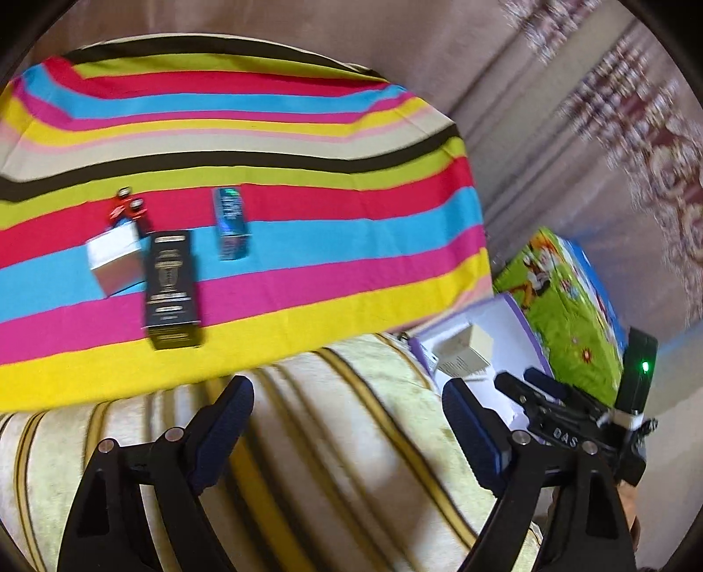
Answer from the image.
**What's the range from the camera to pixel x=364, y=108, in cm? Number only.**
52.2

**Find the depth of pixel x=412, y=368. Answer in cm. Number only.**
21.1

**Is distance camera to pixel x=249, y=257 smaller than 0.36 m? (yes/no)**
yes

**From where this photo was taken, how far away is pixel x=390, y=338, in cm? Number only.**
25.3

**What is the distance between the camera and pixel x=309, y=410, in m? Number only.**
0.141

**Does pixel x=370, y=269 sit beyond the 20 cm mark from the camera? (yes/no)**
yes

